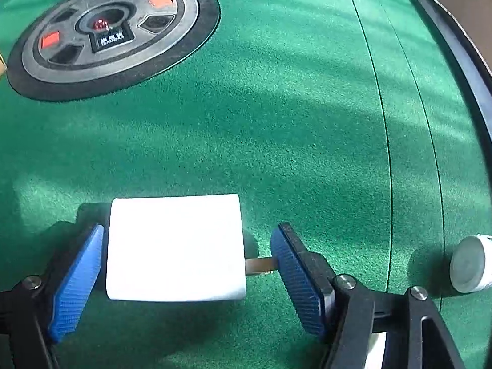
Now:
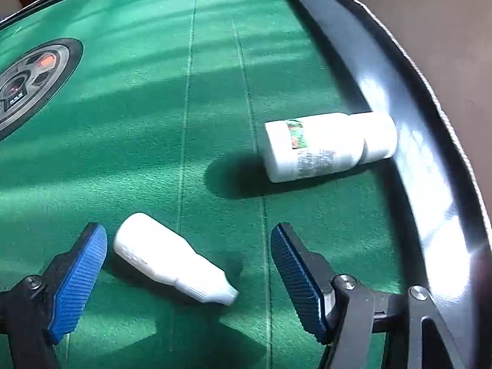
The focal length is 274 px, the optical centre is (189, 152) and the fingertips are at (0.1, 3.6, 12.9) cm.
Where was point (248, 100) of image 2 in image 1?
[434, 179]
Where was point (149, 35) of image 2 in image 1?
[315, 28]
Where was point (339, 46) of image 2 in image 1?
out of view
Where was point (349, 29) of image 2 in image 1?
out of view
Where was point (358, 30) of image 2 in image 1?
out of view
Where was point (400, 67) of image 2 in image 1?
out of view
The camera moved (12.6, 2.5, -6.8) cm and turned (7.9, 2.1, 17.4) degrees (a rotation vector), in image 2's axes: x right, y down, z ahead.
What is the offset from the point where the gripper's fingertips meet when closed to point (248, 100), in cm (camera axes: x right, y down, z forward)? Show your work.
Match in image 1: (434, 179)
Lens distortion: too large to triangulate
Depth by eye ≈ 20.4 cm
Right of the camera ≈ 4.5 cm
Down from the camera ≈ -4.0 cm
From the fingertips = (right, down, depth) - fingertips = (4.5, -4.0, 20.4) - (0.1, 3.6, 12.9) = (4.4, -7.6, 7.5) cm
Between the fingers? no
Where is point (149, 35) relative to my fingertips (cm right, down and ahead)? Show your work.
Match in image 1: (315, 28)
Lens distortion: too large to triangulate
Depth by eye ≈ 30.8 cm
Right of the camera ≈ -4.8 cm
Down from the camera ≈ -14.1 cm
From the fingertips = (right, down, depth) - fingertips = (-4.8, -14.1, 30.8) - (0.1, 3.6, 12.9) = (-4.9, -17.7, 17.9) cm
Between the fingers? no
